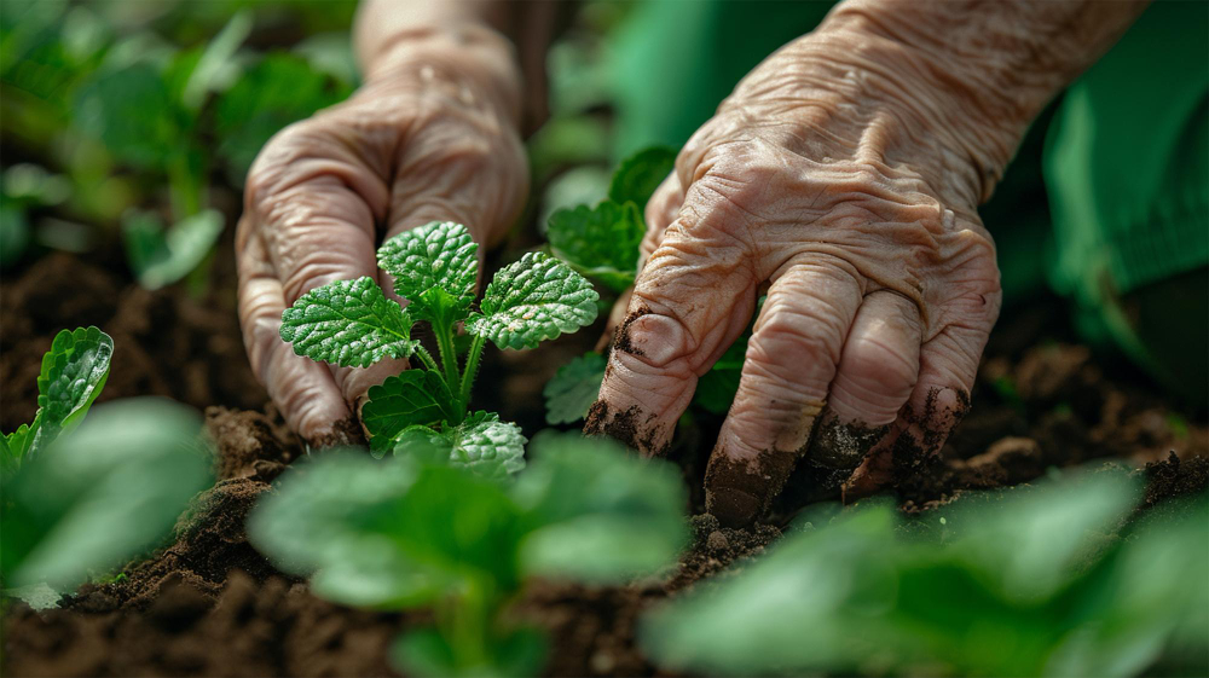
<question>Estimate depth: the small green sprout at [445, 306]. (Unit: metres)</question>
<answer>0.314 metres</answer>
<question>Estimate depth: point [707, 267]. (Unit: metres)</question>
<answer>0.309 metres</answer>
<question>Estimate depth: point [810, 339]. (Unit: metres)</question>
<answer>0.293 metres</answer>
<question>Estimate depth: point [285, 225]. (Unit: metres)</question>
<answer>0.348 metres</answer>
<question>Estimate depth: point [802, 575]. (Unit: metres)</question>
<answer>0.215 metres</answer>
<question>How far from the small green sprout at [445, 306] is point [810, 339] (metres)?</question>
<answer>0.091 metres</answer>
